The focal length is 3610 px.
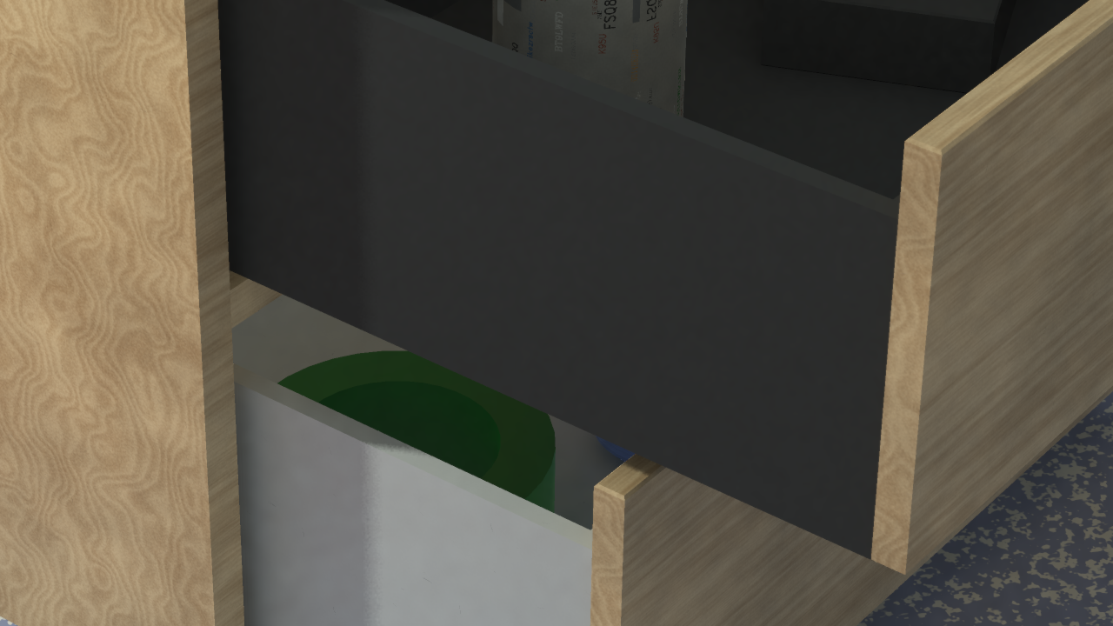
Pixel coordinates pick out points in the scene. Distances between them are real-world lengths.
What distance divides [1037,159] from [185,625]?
0.381 metres

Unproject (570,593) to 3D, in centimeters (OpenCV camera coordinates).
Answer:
(0.5, 9.0, 116.6)

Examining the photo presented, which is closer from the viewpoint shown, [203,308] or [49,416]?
[203,308]

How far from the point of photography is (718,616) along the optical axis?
47.67 inches

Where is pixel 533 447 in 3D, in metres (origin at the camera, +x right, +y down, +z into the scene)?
(-0.008, 0.049, 1.311)

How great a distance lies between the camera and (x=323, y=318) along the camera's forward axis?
4.801 ft

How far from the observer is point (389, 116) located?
1.116m

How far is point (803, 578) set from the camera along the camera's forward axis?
1255 millimetres

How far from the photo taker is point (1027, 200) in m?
1.041

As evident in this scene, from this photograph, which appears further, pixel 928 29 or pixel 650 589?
pixel 928 29

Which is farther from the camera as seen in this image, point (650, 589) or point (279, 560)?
point (279, 560)

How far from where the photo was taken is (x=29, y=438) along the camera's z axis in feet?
4.162

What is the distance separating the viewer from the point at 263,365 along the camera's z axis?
56.51 inches

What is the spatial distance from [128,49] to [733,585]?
0.271m

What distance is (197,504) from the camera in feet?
4.020

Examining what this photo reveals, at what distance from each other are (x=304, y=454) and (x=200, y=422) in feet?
0.125

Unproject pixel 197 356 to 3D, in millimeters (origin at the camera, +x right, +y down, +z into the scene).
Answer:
(-118, 14, 1189)

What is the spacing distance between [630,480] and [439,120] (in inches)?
5.10

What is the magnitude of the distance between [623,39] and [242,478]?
8.05 inches

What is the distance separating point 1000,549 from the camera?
1374mm

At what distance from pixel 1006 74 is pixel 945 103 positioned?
0.888ft
